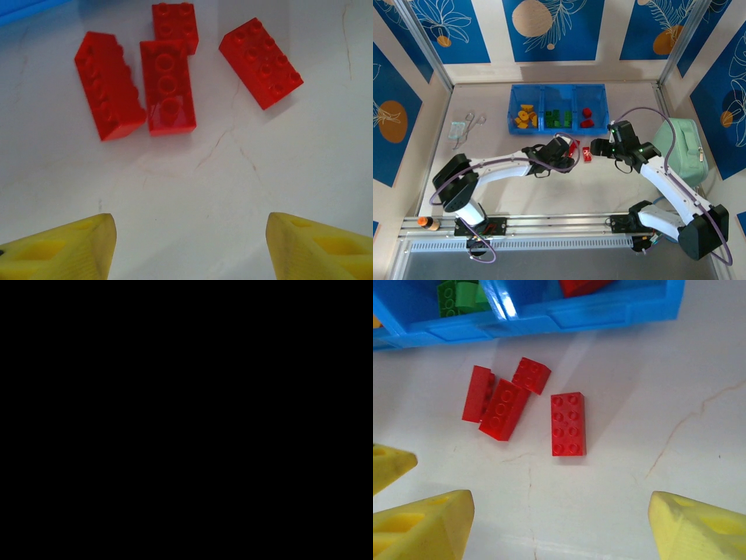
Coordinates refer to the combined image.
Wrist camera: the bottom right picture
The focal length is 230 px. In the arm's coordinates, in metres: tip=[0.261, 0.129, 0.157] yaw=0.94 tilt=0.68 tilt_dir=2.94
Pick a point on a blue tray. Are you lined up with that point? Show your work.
Blue tray: pixel (606, 312)
Going straight down, the gripper lands at: (607, 473)
Offset right in the picture ≈ 0.009 m
Offset up in the picture ≈ 0.142 m
Picture right, in the arm's axes = (cos(yaw), sin(yaw)) = (cos(0.94), sin(0.94)) = (0.590, 0.808)
Picture up, in the arm's axes = (-sin(yaw), cos(yaw)) = (-0.808, 0.590)
Move = offset right × picture right + offset up × picture up = 0.009 × (0.590, 0.808) + 0.142 × (-0.808, 0.590) = (-0.109, 0.091) m
Target = tip + move = (0.261, 0.129) + (-0.109, 0.091) = (0.152, 0.220) m
Length of the move = √((-0.109)² + 0.091²) = 0.142 m
Lined up (within 0.02 m)? 0.142 ≥ 0.02, so no
